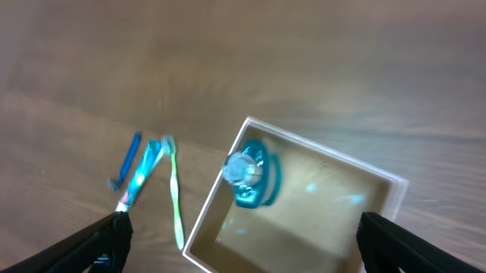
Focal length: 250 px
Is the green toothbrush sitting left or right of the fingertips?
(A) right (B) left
(B) left
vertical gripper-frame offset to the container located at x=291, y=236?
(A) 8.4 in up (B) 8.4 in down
(B) 8.4 in down
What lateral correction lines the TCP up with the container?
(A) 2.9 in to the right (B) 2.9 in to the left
(A) 2.9 in to the right
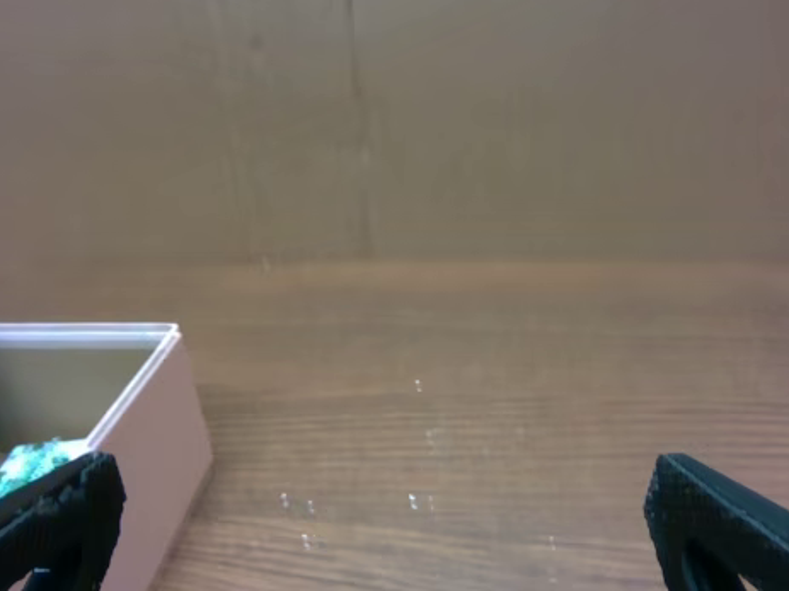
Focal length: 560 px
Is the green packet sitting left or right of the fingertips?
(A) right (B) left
(B) left
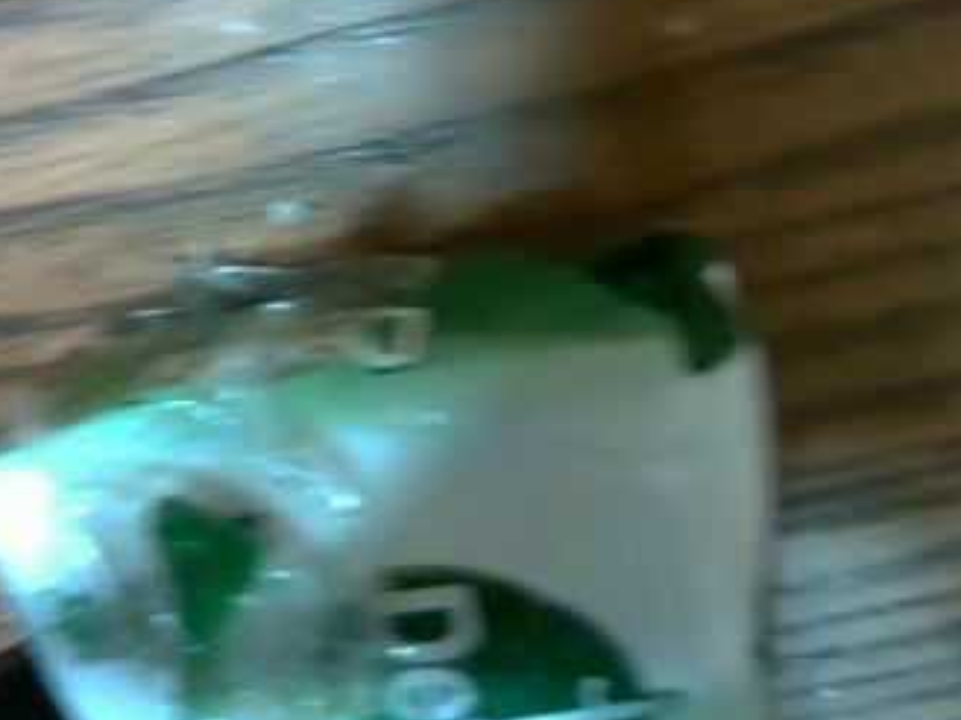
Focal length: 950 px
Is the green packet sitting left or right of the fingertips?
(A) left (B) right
(A) left
